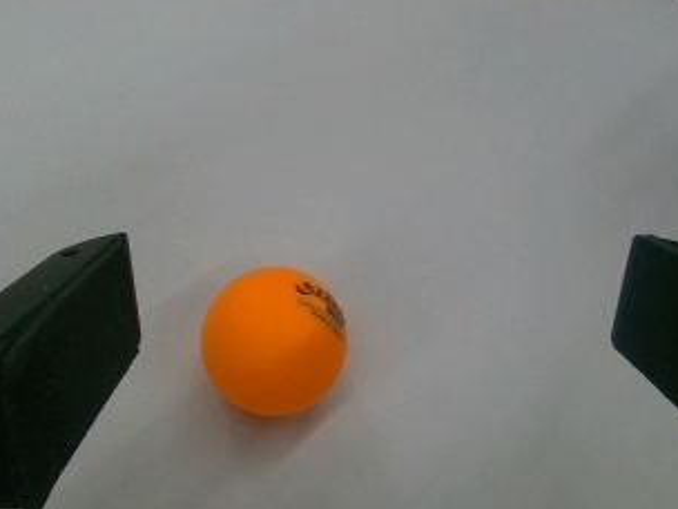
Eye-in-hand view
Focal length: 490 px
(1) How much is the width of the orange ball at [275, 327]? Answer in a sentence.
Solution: The span of the orange ball at [275, 327] from edge to edge is 0.037 metres.
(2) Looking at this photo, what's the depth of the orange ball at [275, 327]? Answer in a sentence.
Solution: The orange ball at [275, 327] lies at roughly 0.121 metres from the camera.
